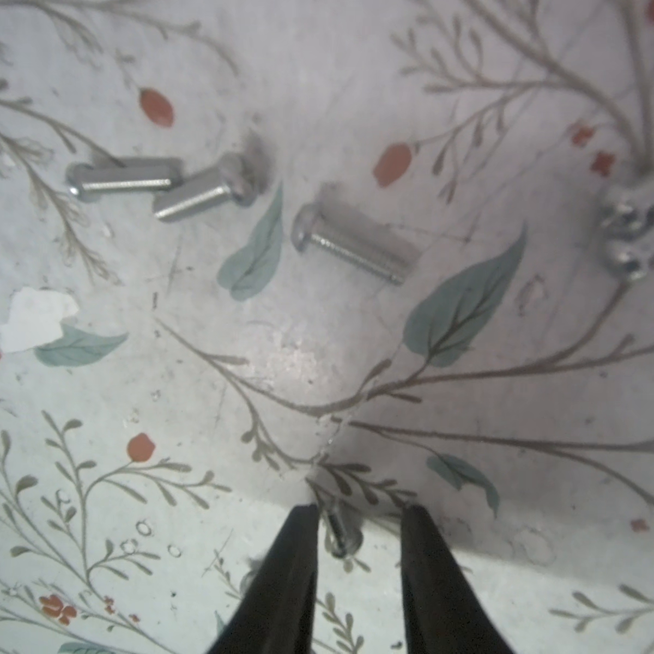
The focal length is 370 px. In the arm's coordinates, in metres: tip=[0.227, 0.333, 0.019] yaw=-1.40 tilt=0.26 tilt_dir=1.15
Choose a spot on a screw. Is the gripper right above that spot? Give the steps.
Screw: pixel (225, 182)
Spot straight below the gripper: (364, 508)
Gap right in the picture ≈ -0.027 m
Gap up in the picture ≈ 0.080 m
Picture right, in the arm's axes = (cos(yaw), sin(yaw)) = (cos(-1.40), sin(-1.40)) = (0.170, -0.985)
Picture up, in the arm's axes = (-sin(yaw), cos(yaw)) = (0.985, 0.170)
Move = gap right · picture right + gap up · picture up = -0.027 · (0.170, -0.985) + 0.080 · (0.985, 0.170) = (0.074, 0.040) m
Goal = tip + move = (0.227, 0.333) + (0.074, 0.040) = (0.301, 0.373) m
Length of the move = √(0.074² + 0.040²) = 0.084 m
Lined up (within 0.02 m)? 0.084 ≥ 0.02, so no
